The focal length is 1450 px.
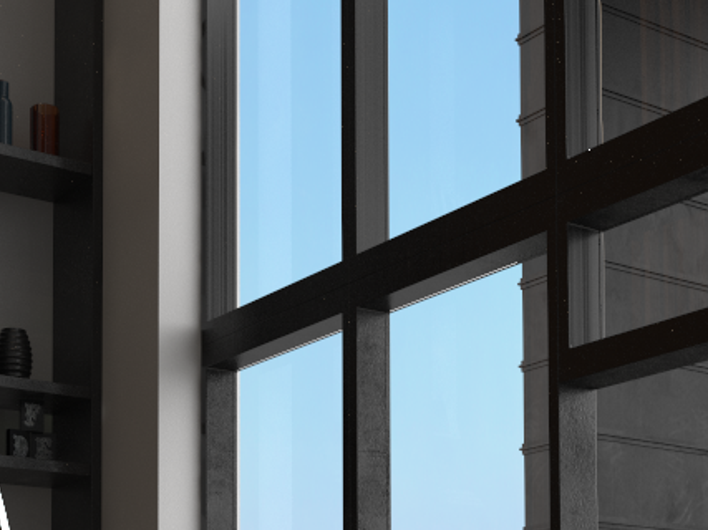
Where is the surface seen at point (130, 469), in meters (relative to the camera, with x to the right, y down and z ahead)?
(-0.77, 0.69, 4.99)

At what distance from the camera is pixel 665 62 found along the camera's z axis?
3.68 meters

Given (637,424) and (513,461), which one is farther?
(637,424)

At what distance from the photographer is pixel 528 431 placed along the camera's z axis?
12.5ft

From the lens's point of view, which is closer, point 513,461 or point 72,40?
point 513,461

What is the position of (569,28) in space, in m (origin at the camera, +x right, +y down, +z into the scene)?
(0.52, -0.55, 3.84)

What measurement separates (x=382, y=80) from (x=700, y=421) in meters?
3.49

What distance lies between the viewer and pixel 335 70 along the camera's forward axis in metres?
4.84

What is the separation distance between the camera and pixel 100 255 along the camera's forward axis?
5396mm

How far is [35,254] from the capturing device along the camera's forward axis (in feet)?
18.4

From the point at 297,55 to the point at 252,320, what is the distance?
0.88m

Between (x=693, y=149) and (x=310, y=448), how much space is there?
1681mm

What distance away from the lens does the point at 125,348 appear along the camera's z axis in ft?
16.9

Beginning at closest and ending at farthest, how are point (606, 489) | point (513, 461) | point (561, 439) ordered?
point (561, 439) → point (513, 461) → point (606, 489)

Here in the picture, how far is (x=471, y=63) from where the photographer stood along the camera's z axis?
4.28 meters

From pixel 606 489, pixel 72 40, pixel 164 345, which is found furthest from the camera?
pixel 606 489

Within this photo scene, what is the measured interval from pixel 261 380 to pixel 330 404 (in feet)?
1.40

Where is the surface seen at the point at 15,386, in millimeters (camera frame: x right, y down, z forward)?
(-1172, 407, 5057)

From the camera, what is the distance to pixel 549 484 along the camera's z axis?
3549 millimetres

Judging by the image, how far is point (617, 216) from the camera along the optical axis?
365 centimetres

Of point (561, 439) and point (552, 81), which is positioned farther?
point (552, 81)

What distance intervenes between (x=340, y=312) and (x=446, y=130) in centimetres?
59

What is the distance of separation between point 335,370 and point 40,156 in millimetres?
1496
